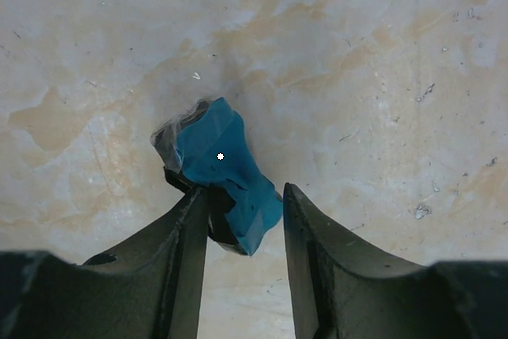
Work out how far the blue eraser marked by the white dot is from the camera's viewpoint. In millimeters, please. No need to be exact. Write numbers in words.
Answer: One hundred thirty-one millimetres.
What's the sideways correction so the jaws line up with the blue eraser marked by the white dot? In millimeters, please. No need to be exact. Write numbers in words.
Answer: Nine millimetres to the left.
